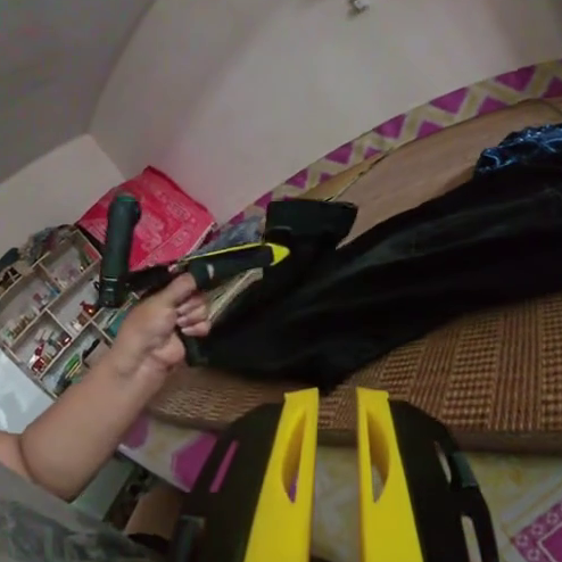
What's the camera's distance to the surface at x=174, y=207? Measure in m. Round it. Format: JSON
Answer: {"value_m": 3.60}
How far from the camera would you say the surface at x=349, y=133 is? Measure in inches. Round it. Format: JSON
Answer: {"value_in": 98}
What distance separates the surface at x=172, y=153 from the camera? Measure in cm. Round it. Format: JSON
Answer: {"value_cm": 345}
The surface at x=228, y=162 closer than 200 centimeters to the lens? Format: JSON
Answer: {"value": false}
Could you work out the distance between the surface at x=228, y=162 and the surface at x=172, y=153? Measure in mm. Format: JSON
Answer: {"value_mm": 734}
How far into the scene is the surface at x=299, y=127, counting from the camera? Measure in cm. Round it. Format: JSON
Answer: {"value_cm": 267}
